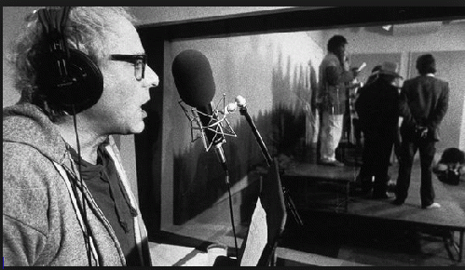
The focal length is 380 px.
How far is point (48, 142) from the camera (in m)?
0.700
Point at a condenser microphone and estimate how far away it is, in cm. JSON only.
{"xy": [199, 94], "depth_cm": 83.0}
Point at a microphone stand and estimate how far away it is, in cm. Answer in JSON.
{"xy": [269, 163], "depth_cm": 74.2}
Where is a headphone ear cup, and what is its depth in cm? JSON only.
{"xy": [75, 85], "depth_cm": 69.9}
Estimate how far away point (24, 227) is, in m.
0.653
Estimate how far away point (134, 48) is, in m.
0.788
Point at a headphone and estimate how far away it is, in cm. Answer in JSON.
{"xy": [65, 67], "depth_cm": 69.0}
